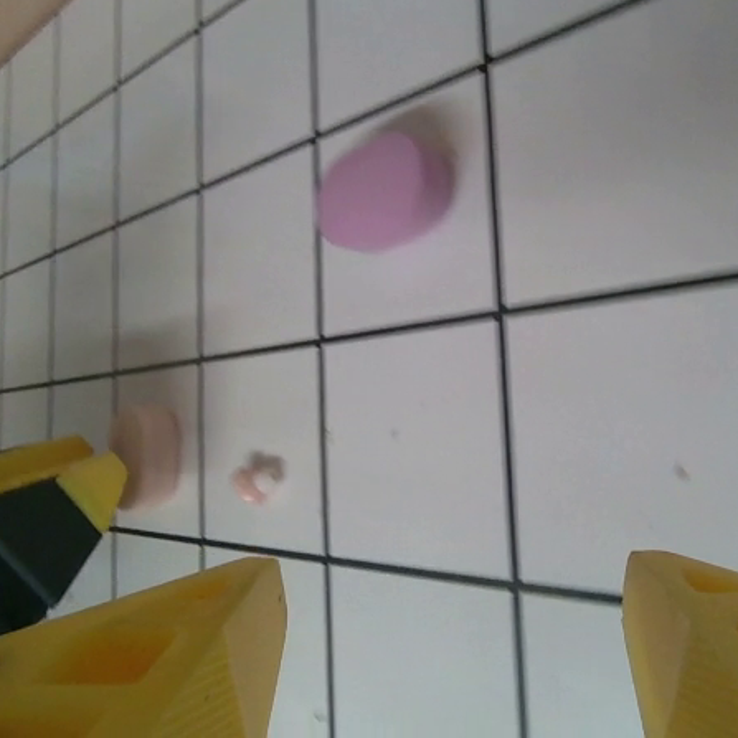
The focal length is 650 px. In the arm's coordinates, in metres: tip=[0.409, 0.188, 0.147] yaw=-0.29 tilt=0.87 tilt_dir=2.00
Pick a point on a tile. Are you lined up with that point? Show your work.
Tile: pixel (634, 160)
Going straight down, the gripper lands at: (720, 510)
Gap right in the image ≈ -0.016 m
Gap up in the image ≈ 0.113 m
Image right, in the arm's axes = (cos(yaw), sin(yaw)) = (cos(-0.29), sin(-0.29)) = (0.958, -0.286)
Image up, in the arm's axes = (-sin(yaw), cos(yaw)) = (0.286, 0.958)
Move = gap right × image right + gap up × image up = -0.016 × (0.958, -0.286) + 0.113 × (0.286, 0.958) = (0.017, 0.113) m
New position = tip + move = (0.409, 0.188) + (0.017, 0.113) = (0.426, 0.301) m
Length of the move = √(0.017² + 0.113²) = 0.114 m
Lined up (within 0.02 m)? 0.114 ≥ 0.02, so no
